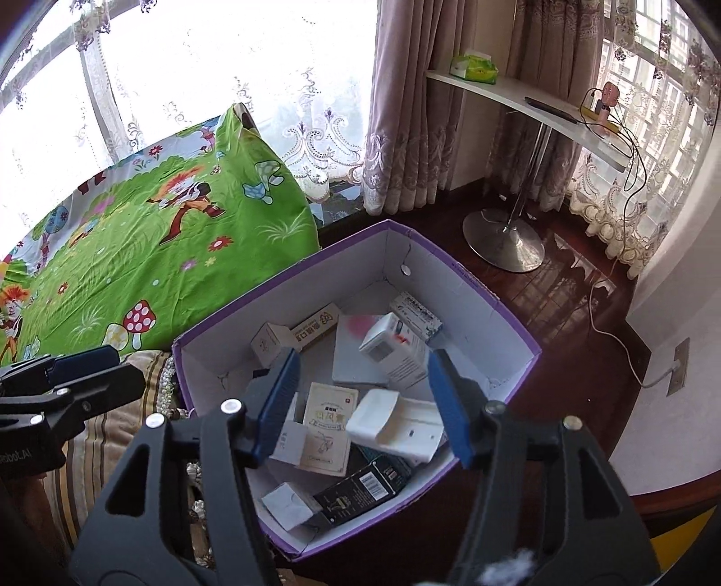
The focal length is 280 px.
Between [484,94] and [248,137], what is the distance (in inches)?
25.09

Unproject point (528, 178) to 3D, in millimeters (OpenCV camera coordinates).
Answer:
(658, -408, 919)

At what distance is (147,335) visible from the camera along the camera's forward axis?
246mm

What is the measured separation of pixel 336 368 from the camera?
30.6cm

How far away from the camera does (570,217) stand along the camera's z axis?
120.1cm

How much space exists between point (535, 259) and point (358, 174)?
0.907 metres

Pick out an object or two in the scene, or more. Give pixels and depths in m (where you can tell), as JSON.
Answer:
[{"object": "white plastic case", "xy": [394, 424], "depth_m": 0.258}, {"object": "black packet", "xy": [365, 489], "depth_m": 0.201}, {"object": "striped cushion", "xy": [104, 433]}, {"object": "tan carton", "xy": [327, 426], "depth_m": 0.248}]

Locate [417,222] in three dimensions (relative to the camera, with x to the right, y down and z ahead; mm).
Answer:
(247, -272, 1277)

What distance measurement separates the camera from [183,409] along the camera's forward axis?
0.199 metres

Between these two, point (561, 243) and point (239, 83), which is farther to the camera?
point (561, 243)

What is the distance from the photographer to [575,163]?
1014 millimetres

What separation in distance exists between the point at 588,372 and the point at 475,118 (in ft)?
3.945

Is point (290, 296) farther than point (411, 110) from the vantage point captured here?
No

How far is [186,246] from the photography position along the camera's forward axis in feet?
1.102

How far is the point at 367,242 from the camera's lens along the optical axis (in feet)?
1.132

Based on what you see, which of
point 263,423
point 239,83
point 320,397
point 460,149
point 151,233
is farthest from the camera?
point 460,149

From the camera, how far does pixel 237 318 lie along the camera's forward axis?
279mm

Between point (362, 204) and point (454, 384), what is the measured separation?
115.0cm
